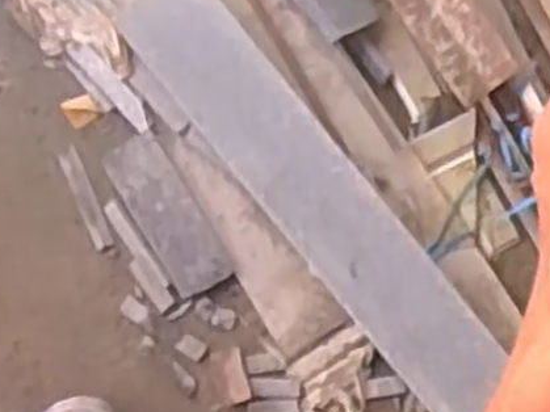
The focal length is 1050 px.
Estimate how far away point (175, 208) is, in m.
1.074
